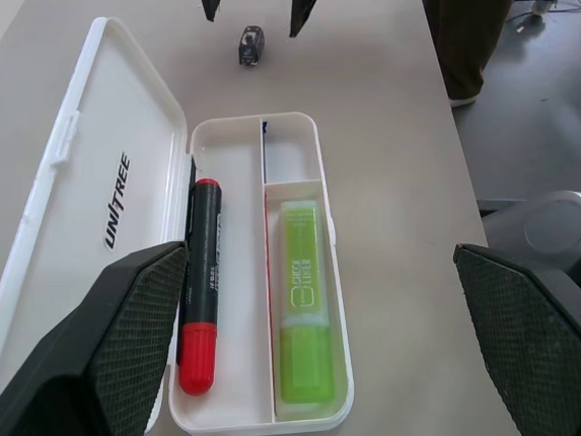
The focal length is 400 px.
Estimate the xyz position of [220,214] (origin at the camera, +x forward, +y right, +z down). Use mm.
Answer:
(245, -43, -2)

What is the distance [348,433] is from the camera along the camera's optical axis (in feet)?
0.605

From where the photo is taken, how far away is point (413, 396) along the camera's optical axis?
0.190 metres

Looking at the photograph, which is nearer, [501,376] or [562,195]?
[501,376]

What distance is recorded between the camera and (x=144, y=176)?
21.4 cm

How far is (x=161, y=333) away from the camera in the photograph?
81 mm

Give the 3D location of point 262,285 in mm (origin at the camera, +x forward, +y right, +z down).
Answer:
(224, -16, 38)

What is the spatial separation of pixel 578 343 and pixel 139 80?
0.231 m

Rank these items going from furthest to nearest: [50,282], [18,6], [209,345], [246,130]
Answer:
[18,6], [246,130], [209,345], [50,282]

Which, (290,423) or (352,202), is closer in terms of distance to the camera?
(290,423)

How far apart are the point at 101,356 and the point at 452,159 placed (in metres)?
0.257

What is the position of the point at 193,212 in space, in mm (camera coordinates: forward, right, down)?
(240, -58, -3)

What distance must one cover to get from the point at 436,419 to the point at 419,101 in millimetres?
218

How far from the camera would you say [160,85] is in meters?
0.242

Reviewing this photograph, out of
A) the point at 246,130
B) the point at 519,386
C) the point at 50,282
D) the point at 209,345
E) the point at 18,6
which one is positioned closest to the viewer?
the point at 519,386

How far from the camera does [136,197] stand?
7.98 inches

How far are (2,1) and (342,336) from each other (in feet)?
1.561

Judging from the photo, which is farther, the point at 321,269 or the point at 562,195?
the point at 562,195

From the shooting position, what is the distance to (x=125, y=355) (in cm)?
6.5

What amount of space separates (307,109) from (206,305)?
0.171 m

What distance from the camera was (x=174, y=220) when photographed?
0.232 meters

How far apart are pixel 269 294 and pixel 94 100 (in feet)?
0.421

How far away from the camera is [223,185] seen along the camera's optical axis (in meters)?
0.263
